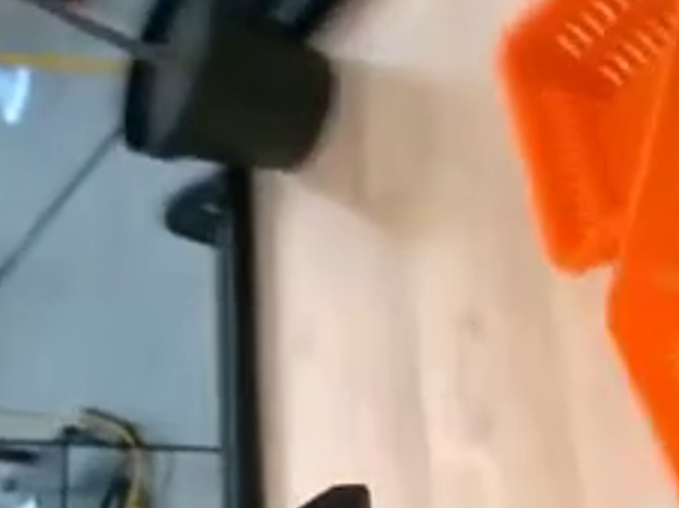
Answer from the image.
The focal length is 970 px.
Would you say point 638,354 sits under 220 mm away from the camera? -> No.
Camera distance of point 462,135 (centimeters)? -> 51.5 cm.
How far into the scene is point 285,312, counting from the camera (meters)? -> 0.626 m.
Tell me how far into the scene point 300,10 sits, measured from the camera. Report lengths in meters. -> 0.672 m.
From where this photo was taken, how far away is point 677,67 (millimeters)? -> 262 mm.
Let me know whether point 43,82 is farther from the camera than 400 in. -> No.
